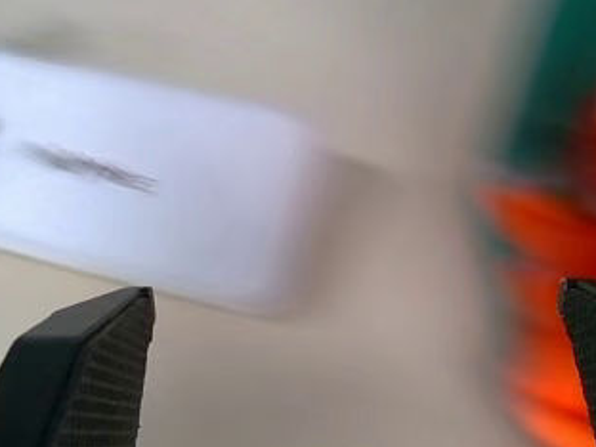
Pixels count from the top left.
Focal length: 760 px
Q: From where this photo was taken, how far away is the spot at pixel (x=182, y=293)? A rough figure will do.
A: 0.29 meters.
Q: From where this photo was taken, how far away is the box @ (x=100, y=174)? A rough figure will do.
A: 0.31 meters.
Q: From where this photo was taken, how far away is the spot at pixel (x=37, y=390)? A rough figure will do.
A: 0.07 meters.
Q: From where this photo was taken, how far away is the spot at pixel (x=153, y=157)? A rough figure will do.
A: 0.31 meters.
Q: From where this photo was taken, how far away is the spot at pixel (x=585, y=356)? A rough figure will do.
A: 0.10 meters.
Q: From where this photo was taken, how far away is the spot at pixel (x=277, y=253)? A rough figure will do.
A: 0.29 meters.
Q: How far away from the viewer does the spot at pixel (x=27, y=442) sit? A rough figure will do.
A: 0.06 meters.
